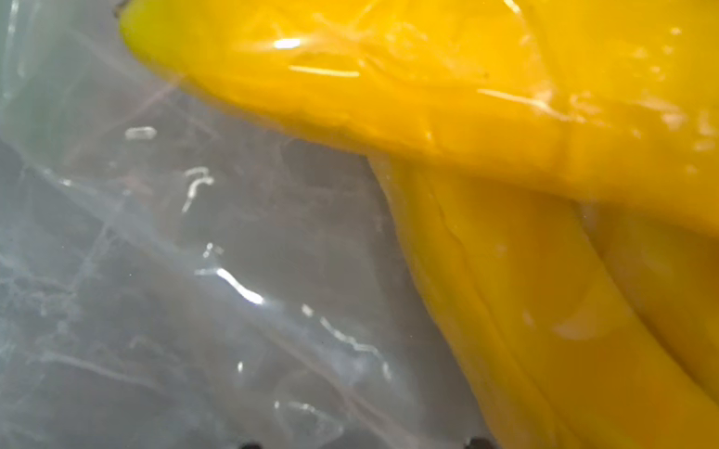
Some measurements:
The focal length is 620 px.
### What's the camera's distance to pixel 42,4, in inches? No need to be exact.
About 5 in.

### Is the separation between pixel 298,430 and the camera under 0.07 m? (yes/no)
No.

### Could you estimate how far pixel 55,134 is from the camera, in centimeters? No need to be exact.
Close to 13 cm.

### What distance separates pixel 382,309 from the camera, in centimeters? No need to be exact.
Close to 14 cm.

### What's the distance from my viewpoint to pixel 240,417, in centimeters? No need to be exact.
14 cm, roughly.

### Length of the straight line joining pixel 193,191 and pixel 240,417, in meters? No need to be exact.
About 0.04 m apart.

